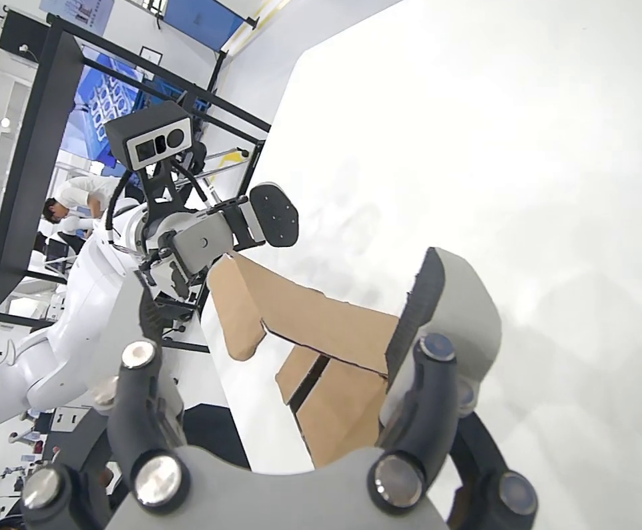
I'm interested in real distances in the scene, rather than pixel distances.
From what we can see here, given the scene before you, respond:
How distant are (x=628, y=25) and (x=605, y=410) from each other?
0.732ft

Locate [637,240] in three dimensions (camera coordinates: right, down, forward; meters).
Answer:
(0.163, -0.012, 0.168)

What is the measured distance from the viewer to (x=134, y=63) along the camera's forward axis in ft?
2.228

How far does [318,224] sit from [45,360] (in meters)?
0.432

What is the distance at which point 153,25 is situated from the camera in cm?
271.1

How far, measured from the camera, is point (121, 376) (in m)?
0.076

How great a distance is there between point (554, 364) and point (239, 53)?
10.517 ft

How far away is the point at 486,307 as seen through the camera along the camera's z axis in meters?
0.088

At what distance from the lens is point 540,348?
0.195 metres

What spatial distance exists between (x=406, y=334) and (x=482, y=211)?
184 millimetres

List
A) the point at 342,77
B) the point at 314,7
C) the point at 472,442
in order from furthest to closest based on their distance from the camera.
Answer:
1. the point at 314,7
2. the point at 342,77
3. the point at 472,442

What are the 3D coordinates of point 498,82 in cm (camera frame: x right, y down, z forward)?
(14.0, -14.2, 24.8)

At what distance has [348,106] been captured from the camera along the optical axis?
401 millimetres

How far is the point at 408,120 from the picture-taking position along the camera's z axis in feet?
1.043

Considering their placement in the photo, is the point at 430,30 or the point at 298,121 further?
the point at 298,121

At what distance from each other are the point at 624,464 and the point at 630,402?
2.9 cm

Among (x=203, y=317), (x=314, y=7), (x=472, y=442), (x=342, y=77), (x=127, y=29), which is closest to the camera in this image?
(x=472, y=442)

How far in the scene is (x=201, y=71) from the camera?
116.06 inches

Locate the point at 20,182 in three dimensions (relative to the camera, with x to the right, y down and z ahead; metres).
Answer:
(-0.750, -0.200, 0.725)

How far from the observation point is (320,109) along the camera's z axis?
1.491 feet

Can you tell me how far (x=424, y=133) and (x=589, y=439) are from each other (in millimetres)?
249

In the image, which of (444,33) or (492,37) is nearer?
(492,37)

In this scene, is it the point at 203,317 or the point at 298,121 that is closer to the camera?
the point at 298,121
